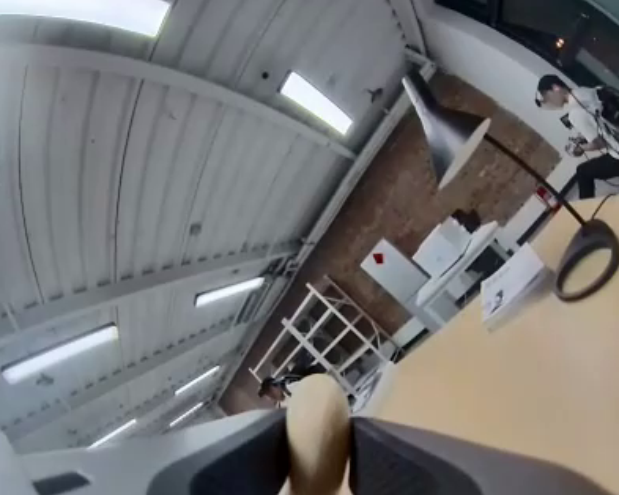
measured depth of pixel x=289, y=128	259.2 cm
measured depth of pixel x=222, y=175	238.5 cm
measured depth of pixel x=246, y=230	330.9 cm
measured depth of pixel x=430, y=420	34.3 cm
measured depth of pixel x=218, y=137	204.8 cm
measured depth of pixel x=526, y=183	260.4 cm
